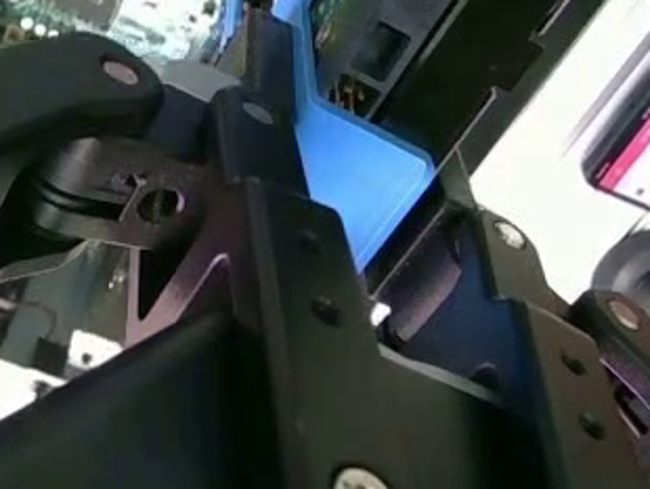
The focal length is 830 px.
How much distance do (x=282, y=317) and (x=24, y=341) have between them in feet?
1.063

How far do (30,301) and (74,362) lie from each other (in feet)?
0.120

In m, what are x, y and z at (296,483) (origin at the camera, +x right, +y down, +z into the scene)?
(-0.002, 0.018, 0.065)

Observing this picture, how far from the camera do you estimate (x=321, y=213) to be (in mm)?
97

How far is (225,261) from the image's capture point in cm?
9.3

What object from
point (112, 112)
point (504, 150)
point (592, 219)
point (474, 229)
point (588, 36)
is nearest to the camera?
point (112, 112)

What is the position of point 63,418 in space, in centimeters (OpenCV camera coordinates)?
(-2.1, 1.4, 6.8)

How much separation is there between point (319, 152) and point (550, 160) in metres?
0.413

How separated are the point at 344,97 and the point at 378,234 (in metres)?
0.023

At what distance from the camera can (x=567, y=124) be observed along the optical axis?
501 millimetres

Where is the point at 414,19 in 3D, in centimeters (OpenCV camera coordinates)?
(1.4, -3.5, 12.8)

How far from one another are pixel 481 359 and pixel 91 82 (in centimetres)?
6.0

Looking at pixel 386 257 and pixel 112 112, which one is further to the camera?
pixel 386 257

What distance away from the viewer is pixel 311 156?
0.129 metres

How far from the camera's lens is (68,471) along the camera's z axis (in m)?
0.064

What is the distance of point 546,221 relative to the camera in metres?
0.543

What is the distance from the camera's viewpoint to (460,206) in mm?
131

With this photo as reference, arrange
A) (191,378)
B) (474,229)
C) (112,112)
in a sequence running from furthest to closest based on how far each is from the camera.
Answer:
1. (474,229)
2. (112,112)
3. (191,378)

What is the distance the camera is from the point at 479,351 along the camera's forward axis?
0.356 ft

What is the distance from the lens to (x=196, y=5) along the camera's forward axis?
42.6 centimetres

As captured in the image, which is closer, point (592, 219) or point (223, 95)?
point (223, 95)

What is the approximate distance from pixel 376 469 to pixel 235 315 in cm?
2.2

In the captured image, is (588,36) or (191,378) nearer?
(191,378)
